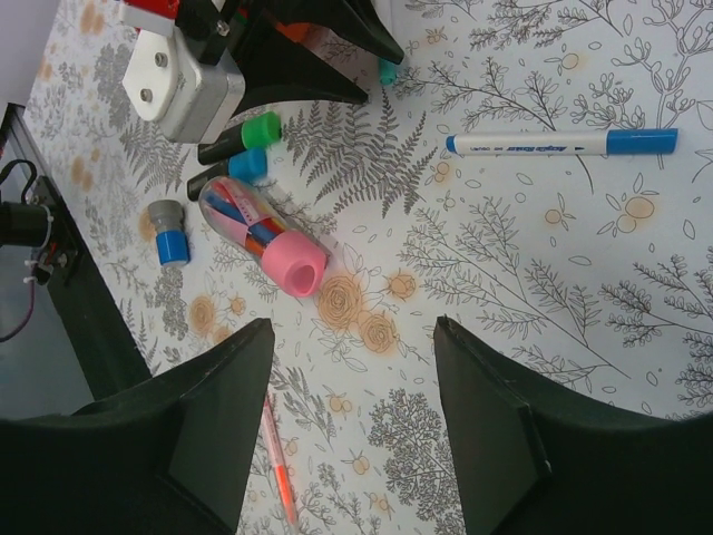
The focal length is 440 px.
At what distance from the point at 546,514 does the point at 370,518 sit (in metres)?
0.284

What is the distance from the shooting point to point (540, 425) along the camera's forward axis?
6.4 centimetres

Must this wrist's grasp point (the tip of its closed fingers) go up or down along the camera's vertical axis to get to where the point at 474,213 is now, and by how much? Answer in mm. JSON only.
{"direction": "up", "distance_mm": 57}

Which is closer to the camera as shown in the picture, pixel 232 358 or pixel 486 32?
pixel 232 358

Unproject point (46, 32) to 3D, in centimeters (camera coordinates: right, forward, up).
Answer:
(-52.2, 72.8, 40.2)

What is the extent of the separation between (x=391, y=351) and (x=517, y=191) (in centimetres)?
13.5

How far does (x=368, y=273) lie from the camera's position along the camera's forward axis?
32.3 cm

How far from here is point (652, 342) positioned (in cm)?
22.1

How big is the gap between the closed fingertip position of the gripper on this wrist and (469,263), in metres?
0.151

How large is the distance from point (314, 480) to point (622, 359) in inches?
9.39

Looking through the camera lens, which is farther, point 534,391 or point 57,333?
point 57,333

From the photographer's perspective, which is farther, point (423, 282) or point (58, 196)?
point (58, 196)

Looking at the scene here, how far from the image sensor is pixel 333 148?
34.8 cm

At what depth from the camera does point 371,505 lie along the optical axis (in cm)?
31.2

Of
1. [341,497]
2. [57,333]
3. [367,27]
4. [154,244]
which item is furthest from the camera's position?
[57,333]

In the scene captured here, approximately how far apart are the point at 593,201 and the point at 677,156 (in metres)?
0.043

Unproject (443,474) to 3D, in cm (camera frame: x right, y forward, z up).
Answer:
(5.6, 28.2, -13.1)

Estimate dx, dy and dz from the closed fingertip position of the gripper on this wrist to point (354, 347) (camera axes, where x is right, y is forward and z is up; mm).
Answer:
(0, 178, -37)

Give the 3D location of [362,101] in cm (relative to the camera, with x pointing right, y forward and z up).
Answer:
(0.4, 32.3, 12.6)

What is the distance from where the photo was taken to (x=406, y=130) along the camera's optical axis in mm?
310

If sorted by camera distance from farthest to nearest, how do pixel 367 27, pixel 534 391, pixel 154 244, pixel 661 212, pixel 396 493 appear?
pixel 154 244 > pixel 396 493 > pixel 367 27 > pixel 661 212 > pixel 534 391

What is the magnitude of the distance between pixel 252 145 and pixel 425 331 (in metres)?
0.224

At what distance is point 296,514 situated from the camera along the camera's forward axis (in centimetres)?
35.2

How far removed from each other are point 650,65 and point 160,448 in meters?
0.279

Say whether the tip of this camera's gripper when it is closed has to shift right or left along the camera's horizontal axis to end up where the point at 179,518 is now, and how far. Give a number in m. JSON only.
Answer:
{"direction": "left", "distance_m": 0.029}

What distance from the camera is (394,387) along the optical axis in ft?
1.003

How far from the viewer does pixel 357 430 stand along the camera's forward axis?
1.056ft
